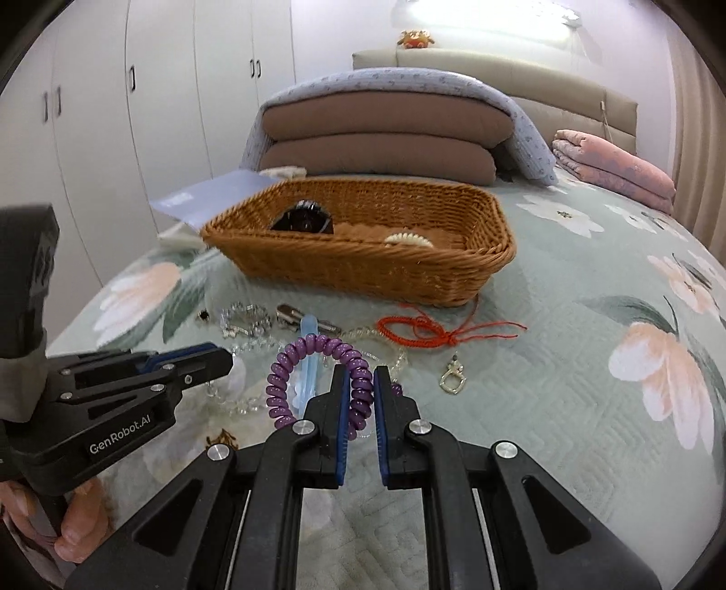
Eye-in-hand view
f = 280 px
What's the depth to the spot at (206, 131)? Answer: In camera coordinates, the spot at (206, 131) has a depth of 1049 mm.
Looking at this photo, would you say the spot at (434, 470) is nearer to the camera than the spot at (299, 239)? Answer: Yes.
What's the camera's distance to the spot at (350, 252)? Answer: The spot at (350, 252) is at a depth of 188 mm.
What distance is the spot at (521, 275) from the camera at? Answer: The scene depth at the spot at (521, 275) is 260 mm.
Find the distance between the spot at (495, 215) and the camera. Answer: The depth of the spot at (495, 215) is 222 mm.
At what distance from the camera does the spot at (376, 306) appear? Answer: The spot at (376, 306) has a depth from the camera of 232 mm.
